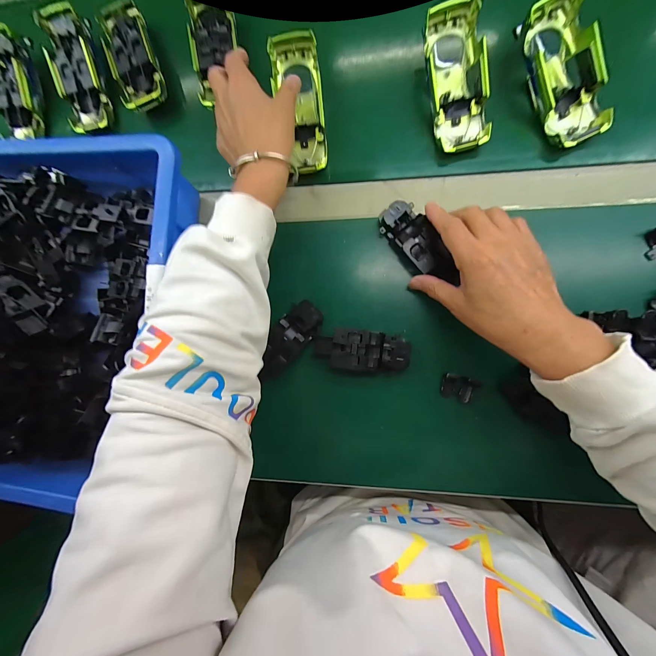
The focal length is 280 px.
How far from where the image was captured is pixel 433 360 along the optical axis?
0.350 m

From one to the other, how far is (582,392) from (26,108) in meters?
0.691

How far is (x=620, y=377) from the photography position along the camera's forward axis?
0.188 m

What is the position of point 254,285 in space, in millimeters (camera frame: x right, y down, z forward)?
(-60, -35, 232)

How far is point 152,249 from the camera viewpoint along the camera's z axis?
0.882ft

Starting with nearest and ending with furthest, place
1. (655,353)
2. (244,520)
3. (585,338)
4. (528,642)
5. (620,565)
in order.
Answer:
(528,642) < (585,338) < (655,353) < (620,565) < (244,520)

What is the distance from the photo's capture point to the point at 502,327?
224 millimetres

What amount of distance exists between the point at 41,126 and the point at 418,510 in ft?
2.263

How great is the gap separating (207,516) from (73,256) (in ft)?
1.179

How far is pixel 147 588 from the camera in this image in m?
0.125

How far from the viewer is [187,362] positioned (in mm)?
188

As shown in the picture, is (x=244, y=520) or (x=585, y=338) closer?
(x=585, y=338)

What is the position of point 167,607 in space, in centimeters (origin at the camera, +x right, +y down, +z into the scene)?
(-7.1, 12.4, 12.5)

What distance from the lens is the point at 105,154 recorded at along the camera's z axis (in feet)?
0.948

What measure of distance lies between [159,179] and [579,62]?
0.437m

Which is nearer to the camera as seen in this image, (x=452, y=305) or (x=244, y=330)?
(x=244, y=330)

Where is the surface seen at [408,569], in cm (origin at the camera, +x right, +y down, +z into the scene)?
(5.8, 17.2, 20.1)

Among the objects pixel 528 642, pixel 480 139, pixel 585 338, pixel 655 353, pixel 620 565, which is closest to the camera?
pixel 528 642

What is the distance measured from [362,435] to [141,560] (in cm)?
27.9

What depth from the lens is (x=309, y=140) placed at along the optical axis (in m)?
0.333

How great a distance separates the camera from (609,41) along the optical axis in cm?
68.3

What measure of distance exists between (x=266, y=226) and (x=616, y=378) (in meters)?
0.286

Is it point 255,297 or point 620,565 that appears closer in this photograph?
point 255,297
